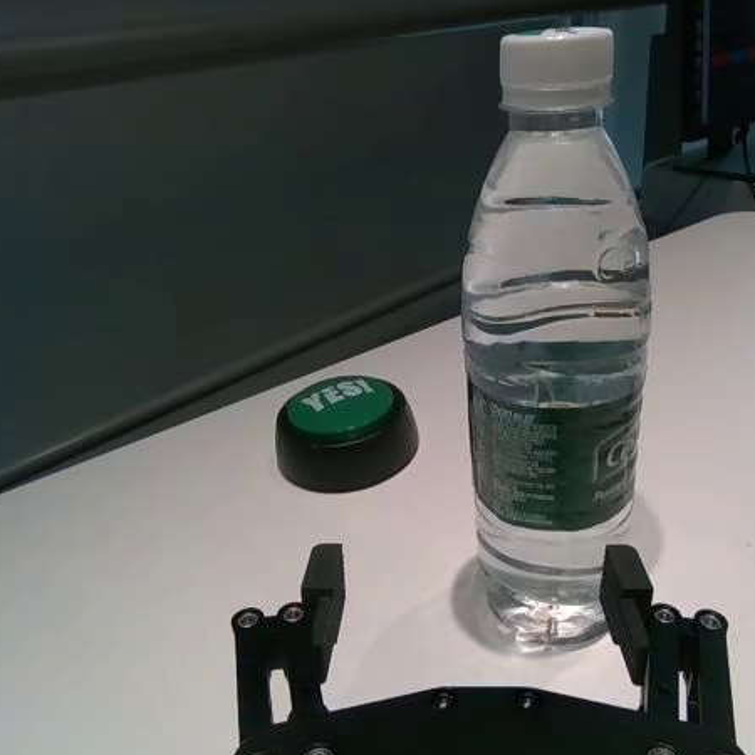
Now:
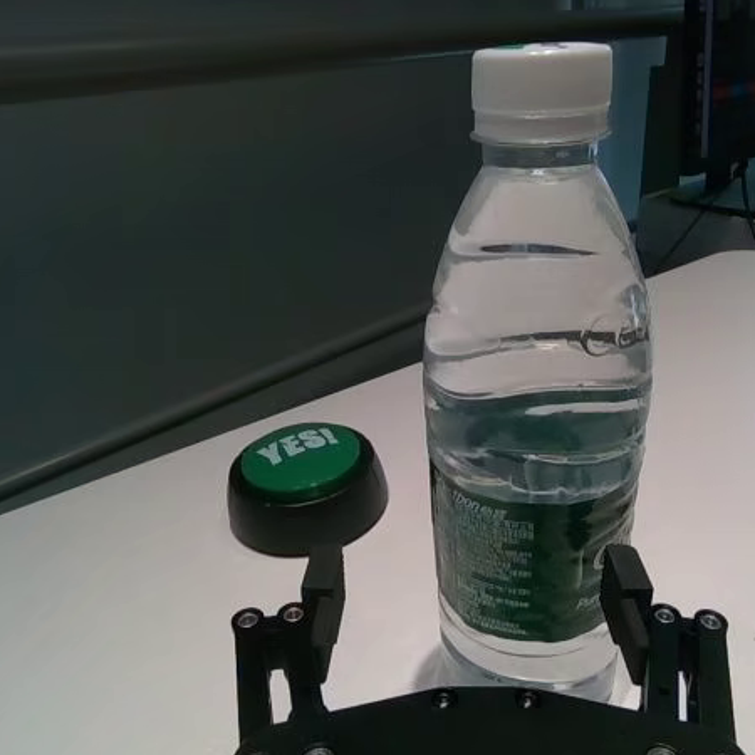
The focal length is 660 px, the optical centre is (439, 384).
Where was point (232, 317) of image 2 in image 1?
[255, 291]
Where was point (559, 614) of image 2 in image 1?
[579, 506]
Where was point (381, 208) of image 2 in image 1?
[393, 183]
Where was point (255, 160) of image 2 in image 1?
[273, 139]
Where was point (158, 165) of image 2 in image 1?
[183, 146]
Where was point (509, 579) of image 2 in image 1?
[537, 476]
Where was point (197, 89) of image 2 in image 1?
[217, 73]
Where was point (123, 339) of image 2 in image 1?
[156, 314]
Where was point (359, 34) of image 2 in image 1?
[369, 13]
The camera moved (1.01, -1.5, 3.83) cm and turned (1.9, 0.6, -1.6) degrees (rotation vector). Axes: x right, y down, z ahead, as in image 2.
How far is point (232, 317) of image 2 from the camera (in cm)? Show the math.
In image 1: (255, 291)
Lens distortion: small
Without the rotation = (255, 291) rotated by (-1.9, -0.6, 1.6) degrees = (251, 308)
Disparity in x = 251 − 232 = 19 px
Pixels from centre = 251 − 439 = -188 px
Depth = (focal length × move right − pixels from centre × move ahead) ÷ disparity = (660 × 1.01 − (-188) × 3.83) ÷ 19 = (666.6 − (-720.04)) ÷ 19 = 1386.64 ÷ 19 = 73.0 cm
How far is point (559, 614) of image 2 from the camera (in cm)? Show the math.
In image 1: (579, 506)
Lens distortion: small
Without the rotation = (579, 506) rotated by (-1.9, -0.6, 1.6) degrees = (569, 532)
Disparity in y = 532 − 614 = -82 px
Pixels from centre = 532 − 384 = 148 px
Depth = (focal length × move down − pixels from centre × move ahead) ÷ disparity = (660 × (-1.5) − 148 × 3.83) ÷ (-82) = (-990 − 566.84) ÷ (-82) = -1556.84 ÷ (-82) = 19.0 cm
